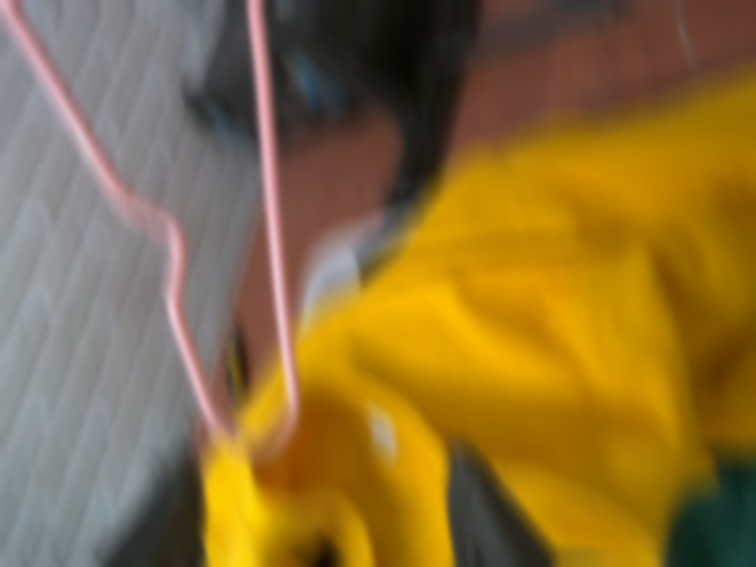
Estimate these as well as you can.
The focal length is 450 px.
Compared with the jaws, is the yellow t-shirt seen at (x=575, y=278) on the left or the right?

Right

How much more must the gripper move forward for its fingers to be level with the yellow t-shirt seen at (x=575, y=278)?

About 0.10 m

